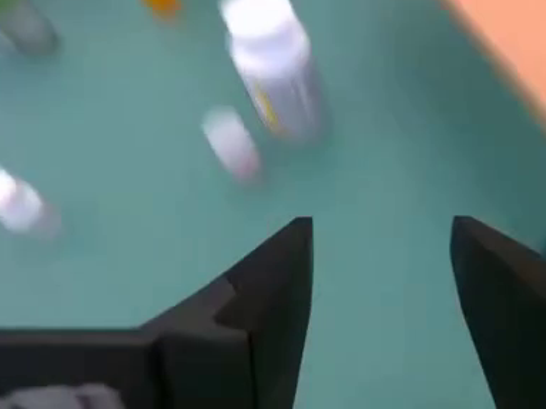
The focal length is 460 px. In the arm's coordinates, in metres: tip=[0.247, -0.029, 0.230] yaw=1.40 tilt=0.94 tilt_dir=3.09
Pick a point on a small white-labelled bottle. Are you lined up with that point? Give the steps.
Small white-labelled bottle: at (7, 200)
Where the gripper would land if lowered vertically: (411, 374)
Gap right in the picture ≈ -0.309 m
Gap up in the picture ≈ 0.124 m
Picture right, in the arm's axes = (cos(yaw), sin(yaw)) = (cos(1.40), sin(1.40)) = (0.170, 0.985)
Picture up, in the arm's axes = (-sin(yaw), cos(yaw)) = (-0.985, 0.170)
Move = gap right * picture right + gap up * picture up = -0.309 * (0.170, 0.985) + 0.124 * (-0.985, 0.170) = (-0.175, -0.283) m
Goal = tip + move = (0.247, -0.029) + (-0.175, -0.283) = (0.072, -0.312) m
Length of the move = sqrt((-0.175)^2 + (-0.283)^2) = 0.333 m
Lined up (within 0.02 m)? 0.333 >= 0.02, so no
